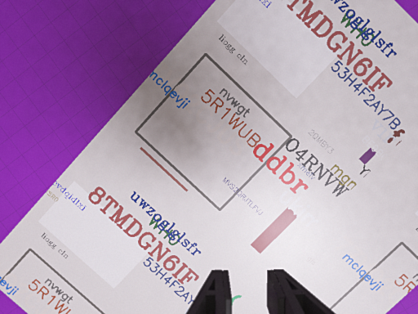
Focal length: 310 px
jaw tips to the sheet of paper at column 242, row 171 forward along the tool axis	8.4 centimetres
